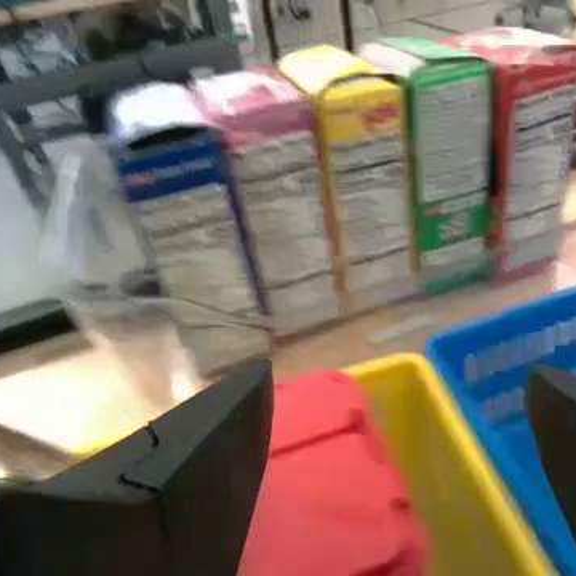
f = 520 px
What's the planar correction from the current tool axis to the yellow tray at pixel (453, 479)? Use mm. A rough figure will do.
right by 21 mm; down by 53 mm
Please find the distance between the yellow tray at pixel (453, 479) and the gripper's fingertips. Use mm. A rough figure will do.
67 mm
